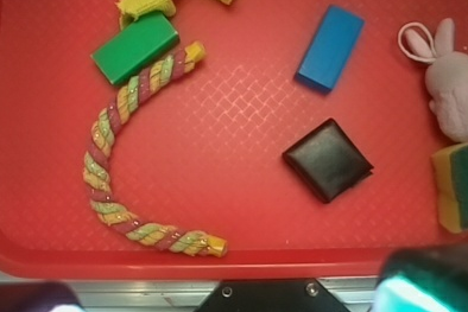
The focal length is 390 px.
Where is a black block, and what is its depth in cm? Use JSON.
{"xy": [328, 159], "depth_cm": 27.4}
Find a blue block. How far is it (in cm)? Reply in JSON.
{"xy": [330, 49], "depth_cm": 28.3}
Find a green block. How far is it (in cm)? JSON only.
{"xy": [136, 49], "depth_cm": 27.7}
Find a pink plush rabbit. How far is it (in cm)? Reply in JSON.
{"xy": [461, 89], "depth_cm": 26.9}
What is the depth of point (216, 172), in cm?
28.4
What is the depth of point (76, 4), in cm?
29.1
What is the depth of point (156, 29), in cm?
27.9
